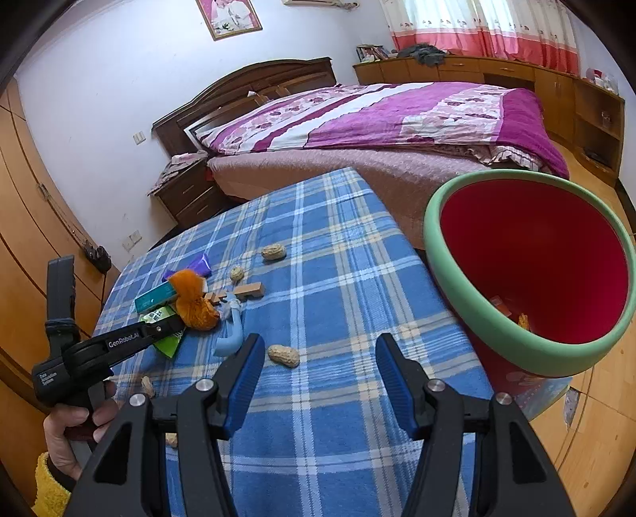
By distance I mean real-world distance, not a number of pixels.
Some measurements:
d(point (328, 362), point (156, 273)) = 0.36 m
plaid table pixel = (342, 278)
